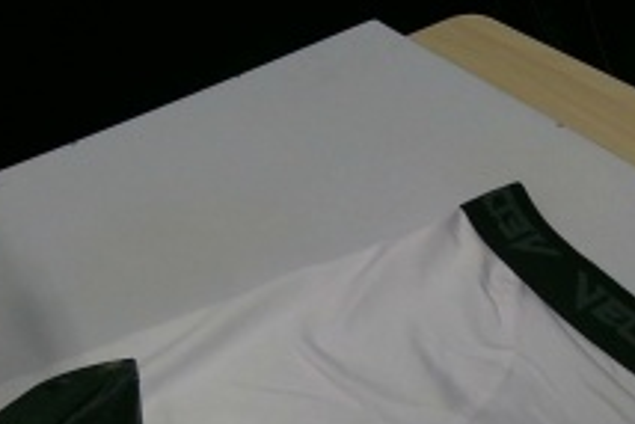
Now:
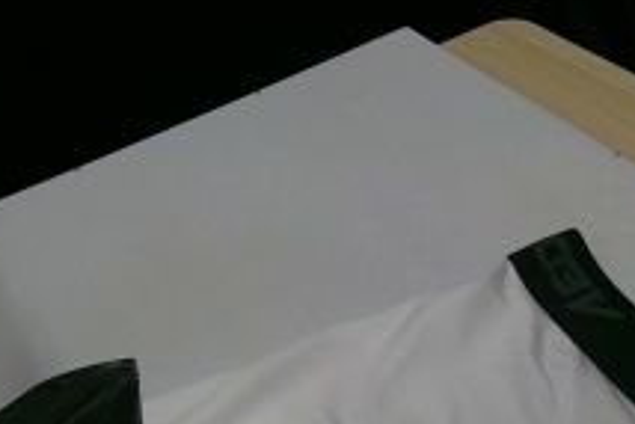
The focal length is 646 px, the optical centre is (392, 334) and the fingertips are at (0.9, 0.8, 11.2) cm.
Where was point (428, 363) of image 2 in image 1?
[390, 293]
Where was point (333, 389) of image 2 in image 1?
[307, 317]
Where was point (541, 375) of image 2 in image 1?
[488, 300]
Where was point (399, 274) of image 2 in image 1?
[364, 223]
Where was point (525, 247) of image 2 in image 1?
[475, 198]
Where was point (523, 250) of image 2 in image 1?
[474, 200]
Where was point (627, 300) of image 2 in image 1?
[563, 241]
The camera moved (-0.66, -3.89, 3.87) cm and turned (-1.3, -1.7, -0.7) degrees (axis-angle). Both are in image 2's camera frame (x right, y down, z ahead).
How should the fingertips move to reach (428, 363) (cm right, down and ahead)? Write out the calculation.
Same point in image 1: (390, 293)
Lens distortion: small
Without the rotation = (390, 293) rotated by (1.3, 1.7, 0.7) degrees = (410, 278)
Disparity in y = 278 − 363 = -85 px
Pixels from centre = 278 − 334 = -56 px
Depth = (focal length × move down − pixels from centre × move ahead) ÷ disparity = (646 × (-3.89) − (-56) × 3.87) ÷ (-85) = (-2512.94 − (-216.72)) ÷ (-85) = -2296.22 ÷ (-85) = 27.0 cm
Right of the camera = (x − centre x) × depth ÷ focal length = (428 − 392) × 27.0 ÷ 646 = 1.5 cm
Down from the camera = (y − centre y) × depth ÷ focal length = (363 − 334) × 27.0 ÷ 646 = 1.2 cm
From the fingertips = (right, down, depth) − fingertips = (1.5, 1.2, 27.0) − (0.9, 0.8, 11.2) = (0.6, 0.4, 15.8) cm
If I closed now, would that point be between the fingertips? no
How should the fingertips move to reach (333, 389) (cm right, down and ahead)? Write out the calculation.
Same point in image 1: (307, 317)
Lens distortion: small
Without the rotation = (307, 317) rotated by (1.3, 1.7, 0.7) degrees = (327, 301)
Disparity in y = 301 − 389 = -88 px
Pixels from centre = 301 − 334 = -33 px
Depth = (focal length × move down − pixels from centre × move ahead) ÷ disparity = (646 × (-3.89) − (-33) × 3.87) ÷ (-88) = (-2512.94 − (-127.71)) ÷ (-88) = -2385.23 ÷ (-88) = 27.1 cm
Right of the camera = (x − centre x) × depth ÷ focal length = (333 − 392) × 27.1 ÷ 646 = -2.5 cm
Down from the camera = (y − centre y) × depth ÷ focal length = (389 − 334) × 27.1 ÷ 646 = 2.3 cm
From the fingertips = (right, down, depth) − fingertips = (-2.5, 2.3, 27.1) − (0.9, 0.8, 11.2) = (-3.4, 1.5, 15.9) cm
If I closed now, would that point be between the fingertips? no
